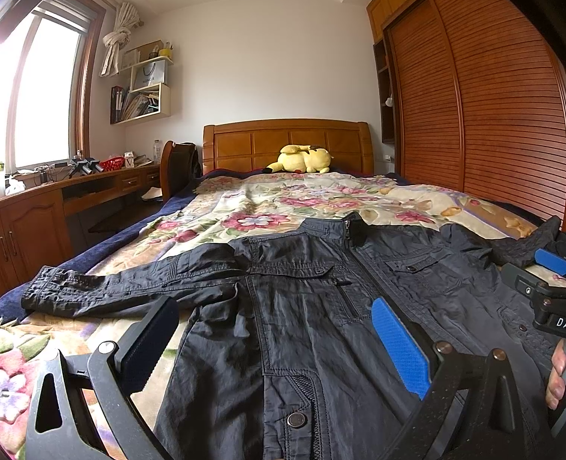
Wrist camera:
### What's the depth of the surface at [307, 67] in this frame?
approximately 1.70 m

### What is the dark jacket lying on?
The dark jacket is lying on a bed with a floral cover.

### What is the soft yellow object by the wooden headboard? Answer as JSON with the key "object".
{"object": "plush toy"}

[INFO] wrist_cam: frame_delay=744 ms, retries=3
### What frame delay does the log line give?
744 ms

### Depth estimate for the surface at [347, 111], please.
approximately 1.82 m

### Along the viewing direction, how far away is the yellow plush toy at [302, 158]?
approximately 1.59 m

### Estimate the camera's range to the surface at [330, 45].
approximately 1.63 m

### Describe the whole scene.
This is a bedroom with a dark jacket spread out on a bed with a floral cover, and a yellow plush toy near the wooden headboard. A wooden desk with clutter on it stands by a window on the left, and a large wooden wardrobe is on the right. Black gripper fingers with blue pads show at the bottom, and part of a person's hand is at the right edge.

